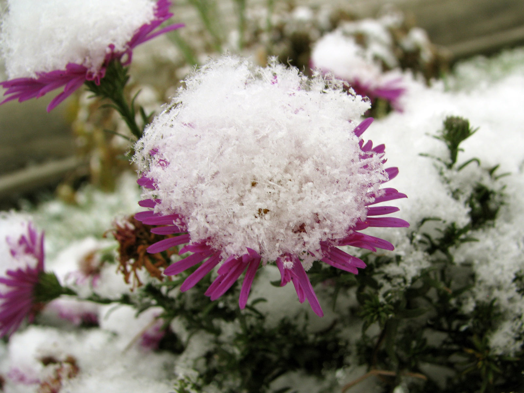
Query: What depth would a depth sensor at the camera report for the magenta petal located at (307,287)? A rough figure will do.
Result: 5 centimeters
Query: Not the length, the width: how wide is the pink flower petal cluster located at (282,262)? A rough figure will do.
Result: 3 centimeters
Query: Find the distance between the pink flower petal cluster located at (282,262) and the camera. A rough figure will do.
Result: 5 centimeters
